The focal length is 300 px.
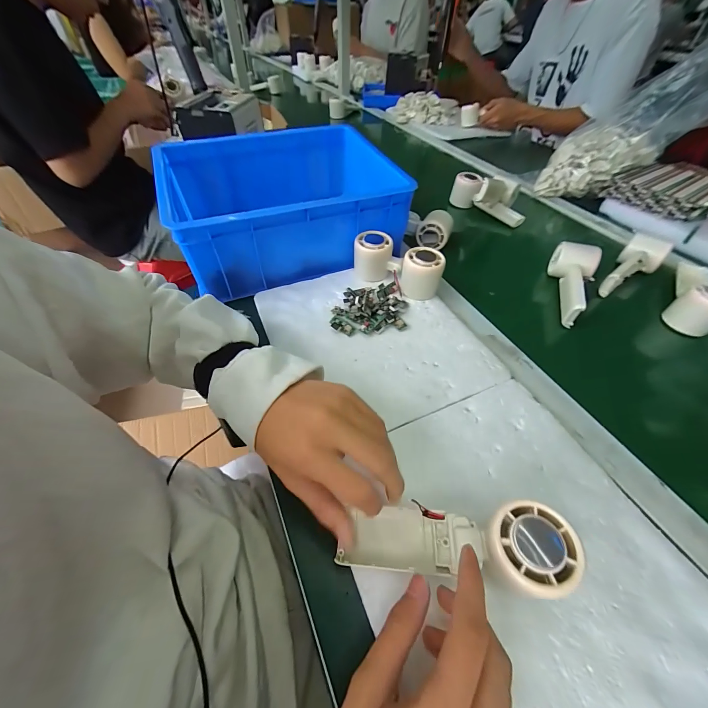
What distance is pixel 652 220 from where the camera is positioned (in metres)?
0.590

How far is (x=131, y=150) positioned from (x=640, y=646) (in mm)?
1623

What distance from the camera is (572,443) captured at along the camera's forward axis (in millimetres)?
298

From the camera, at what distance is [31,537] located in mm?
174

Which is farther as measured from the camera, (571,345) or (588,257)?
(571,345)

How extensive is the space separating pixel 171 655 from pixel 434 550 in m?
0.221

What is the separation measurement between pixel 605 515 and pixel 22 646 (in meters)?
0.408

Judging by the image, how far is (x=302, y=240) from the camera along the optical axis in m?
0.427

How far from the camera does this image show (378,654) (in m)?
0.177

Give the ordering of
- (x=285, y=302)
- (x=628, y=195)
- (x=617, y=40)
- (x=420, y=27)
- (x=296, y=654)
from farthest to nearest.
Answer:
(x=420, y=27)
(x=617, y=40)
(x=628, y=195)
(x=285, y=302)
(x=296, y=654)

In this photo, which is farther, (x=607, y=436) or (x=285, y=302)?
(x=285, y=302)

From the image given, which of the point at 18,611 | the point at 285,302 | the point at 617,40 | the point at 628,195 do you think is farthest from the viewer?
the point at 617,40

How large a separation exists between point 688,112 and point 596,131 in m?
0.138

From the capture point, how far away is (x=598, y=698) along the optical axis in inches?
7.59

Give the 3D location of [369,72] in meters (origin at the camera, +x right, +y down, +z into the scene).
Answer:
(0.065, -1.193, 1.274)

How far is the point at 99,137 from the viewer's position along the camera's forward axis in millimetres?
898

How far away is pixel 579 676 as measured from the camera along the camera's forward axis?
0.199 meters

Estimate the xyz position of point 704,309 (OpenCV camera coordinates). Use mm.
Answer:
(462, -58, 397)

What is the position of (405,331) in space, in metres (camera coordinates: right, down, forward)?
(0.067, -0.030, 0.395)

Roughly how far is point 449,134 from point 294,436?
1.169m

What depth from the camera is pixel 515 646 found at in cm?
20.5

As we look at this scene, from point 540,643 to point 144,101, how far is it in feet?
4.152
